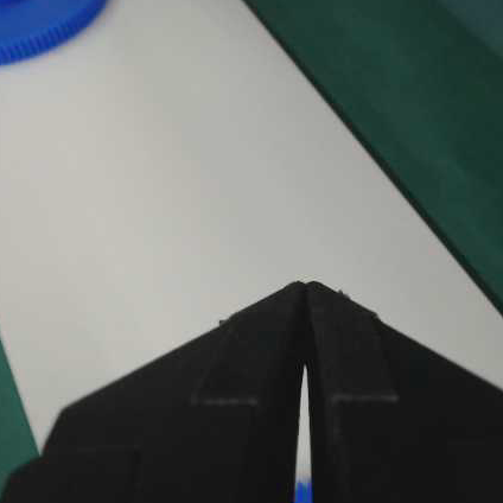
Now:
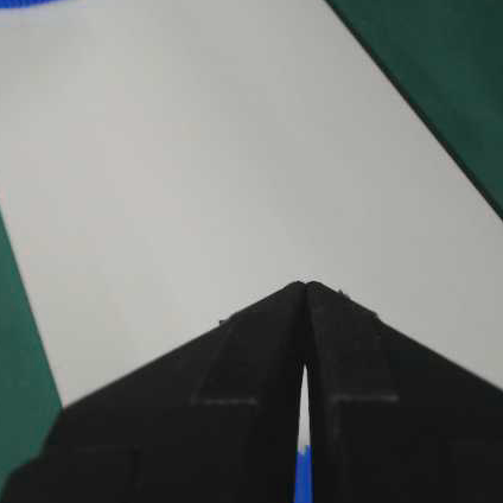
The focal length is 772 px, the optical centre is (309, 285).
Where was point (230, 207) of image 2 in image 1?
[200, 255]
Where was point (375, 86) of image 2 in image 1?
[336, 136]
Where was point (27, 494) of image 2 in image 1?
on the gripper
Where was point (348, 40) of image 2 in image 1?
[309, 93]
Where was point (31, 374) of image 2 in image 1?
[9, 423]
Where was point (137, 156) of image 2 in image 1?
[109, 207]
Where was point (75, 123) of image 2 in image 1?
[48, 177]
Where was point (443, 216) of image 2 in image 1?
[402, 259]
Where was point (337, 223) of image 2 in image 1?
[302, 269]
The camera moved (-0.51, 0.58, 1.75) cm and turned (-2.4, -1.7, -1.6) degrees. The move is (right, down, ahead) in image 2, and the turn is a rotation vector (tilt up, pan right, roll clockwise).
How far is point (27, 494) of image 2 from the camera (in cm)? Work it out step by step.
Match in image 1: it moves with the camera, so can't triangulate
Depth by eye ≈ 7.0 cm
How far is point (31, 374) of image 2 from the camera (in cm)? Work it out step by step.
Match in image 1: (9, 423)
Lens distortion: small
With the camera's turn undone = (9, 423) rotated by (2.4, 1.7, 1.6) degrees = (34, 381)
Disparity in y = 381 − 374 = 7 px, too small to triangulate
Depth by eye ≈ 37.6 cm
